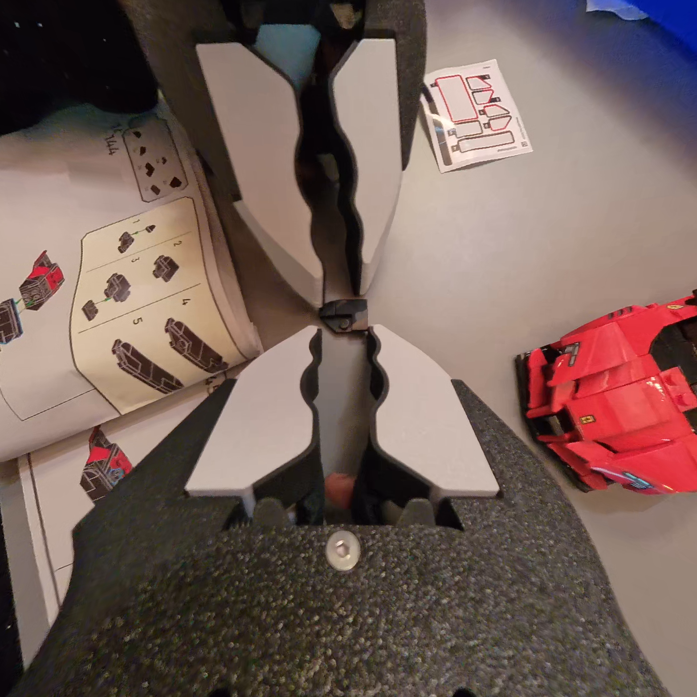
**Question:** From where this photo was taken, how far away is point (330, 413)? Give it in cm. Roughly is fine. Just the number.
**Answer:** 14

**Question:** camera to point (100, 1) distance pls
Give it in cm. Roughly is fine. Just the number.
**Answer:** 13

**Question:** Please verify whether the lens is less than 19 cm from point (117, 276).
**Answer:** Yes

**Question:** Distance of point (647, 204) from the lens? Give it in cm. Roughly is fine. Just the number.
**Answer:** 15

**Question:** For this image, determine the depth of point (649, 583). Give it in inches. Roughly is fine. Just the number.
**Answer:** 5

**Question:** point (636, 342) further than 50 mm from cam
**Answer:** Yes

